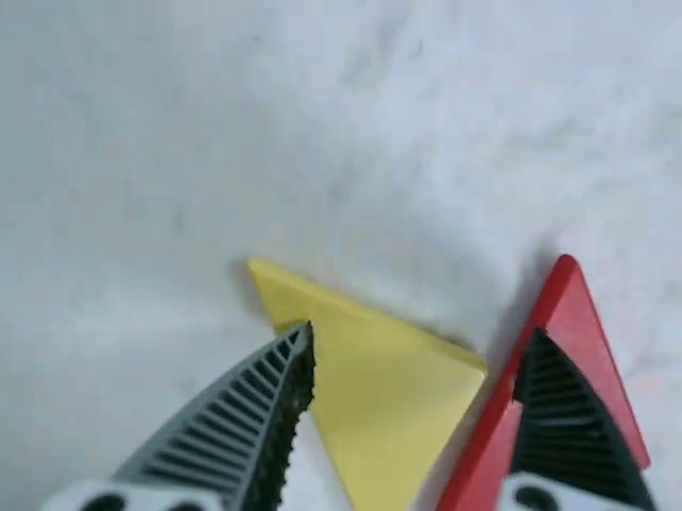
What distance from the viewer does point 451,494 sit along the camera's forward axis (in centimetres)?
14.2

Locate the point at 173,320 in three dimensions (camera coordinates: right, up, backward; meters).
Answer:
(-0.044, -0.017, -0.126)

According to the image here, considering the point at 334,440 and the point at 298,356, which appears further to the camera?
the point at 334,440

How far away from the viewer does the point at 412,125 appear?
0.114 meters

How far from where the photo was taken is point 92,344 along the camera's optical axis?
12.8 cm

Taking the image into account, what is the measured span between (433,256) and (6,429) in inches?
5.01

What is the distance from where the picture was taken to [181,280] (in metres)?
0.123

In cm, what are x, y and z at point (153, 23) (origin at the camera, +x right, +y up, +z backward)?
(-4.1, 5.1, -10.6)

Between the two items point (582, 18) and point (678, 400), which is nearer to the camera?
point (582, 18)

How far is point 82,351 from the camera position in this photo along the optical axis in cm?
12.8

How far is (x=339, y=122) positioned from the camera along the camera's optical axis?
113mm

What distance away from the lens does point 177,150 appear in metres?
0.114

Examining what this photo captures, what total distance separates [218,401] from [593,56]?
111 mm

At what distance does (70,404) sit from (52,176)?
63mm

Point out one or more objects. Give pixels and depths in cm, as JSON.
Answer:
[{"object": "yellow triangle", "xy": [393, 425], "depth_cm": 12.9}, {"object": "red triangle", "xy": [584, 309], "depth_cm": 12.1}]

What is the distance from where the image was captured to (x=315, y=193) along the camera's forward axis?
11.8 centimetres

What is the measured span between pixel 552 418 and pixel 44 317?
123mm
